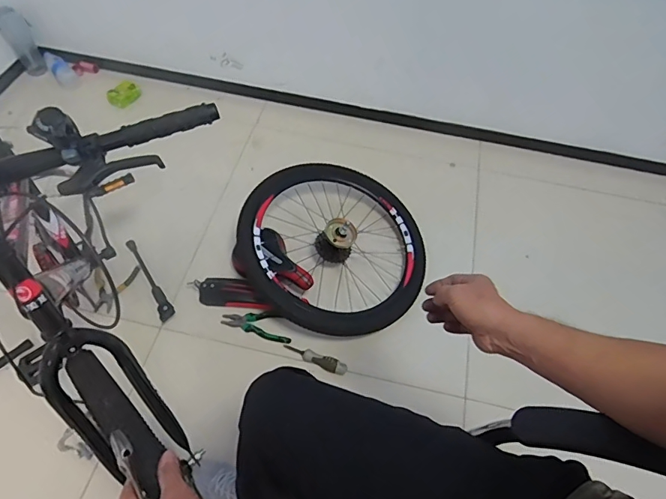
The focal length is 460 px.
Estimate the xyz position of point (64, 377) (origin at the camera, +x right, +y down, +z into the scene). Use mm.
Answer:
(-387, 184, 656)

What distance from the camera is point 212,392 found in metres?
1.135

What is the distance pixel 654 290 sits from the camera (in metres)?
1.536

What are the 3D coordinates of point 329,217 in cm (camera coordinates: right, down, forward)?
(-1.0, -9.0, 128.4)

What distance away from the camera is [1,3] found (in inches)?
59.62

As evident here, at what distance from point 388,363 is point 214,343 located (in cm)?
44.9

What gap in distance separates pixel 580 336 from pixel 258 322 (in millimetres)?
864

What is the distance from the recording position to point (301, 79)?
167.4 cm

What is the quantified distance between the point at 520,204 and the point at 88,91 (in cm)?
160.5

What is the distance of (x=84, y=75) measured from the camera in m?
1.695

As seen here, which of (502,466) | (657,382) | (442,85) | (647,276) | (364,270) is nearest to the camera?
(657,382)

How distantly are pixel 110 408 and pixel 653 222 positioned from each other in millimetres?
1606

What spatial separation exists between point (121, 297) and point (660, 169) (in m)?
1.812

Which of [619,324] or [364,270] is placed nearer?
[364,270]

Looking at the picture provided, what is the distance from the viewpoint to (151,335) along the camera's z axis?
46.08 inches

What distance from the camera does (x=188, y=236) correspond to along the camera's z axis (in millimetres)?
1364

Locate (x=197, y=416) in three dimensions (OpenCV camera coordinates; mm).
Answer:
(-328, 406, 1105)

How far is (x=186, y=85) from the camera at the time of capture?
172.5 centimetres

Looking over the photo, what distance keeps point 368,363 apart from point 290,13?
116.5 centimetres

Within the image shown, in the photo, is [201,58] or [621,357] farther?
[201,58]

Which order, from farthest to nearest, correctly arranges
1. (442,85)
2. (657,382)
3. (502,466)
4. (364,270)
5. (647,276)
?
(442,85)
(647,276)
(364,270)
(502,466)
(657,382)

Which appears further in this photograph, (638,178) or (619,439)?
(638,178)

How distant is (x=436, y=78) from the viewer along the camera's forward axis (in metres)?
2.075
